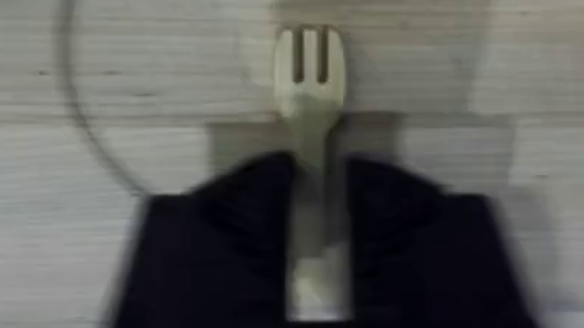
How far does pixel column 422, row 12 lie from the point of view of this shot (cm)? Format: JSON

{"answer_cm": 18.2}

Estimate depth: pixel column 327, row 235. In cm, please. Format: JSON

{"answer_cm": 22.3}

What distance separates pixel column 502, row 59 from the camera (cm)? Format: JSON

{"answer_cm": 18.8}

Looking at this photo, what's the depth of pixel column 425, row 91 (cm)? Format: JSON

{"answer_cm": 19.4}

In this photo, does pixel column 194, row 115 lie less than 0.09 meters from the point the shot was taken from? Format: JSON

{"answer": false}

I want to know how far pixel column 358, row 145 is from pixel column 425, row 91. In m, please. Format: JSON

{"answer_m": 0.033}

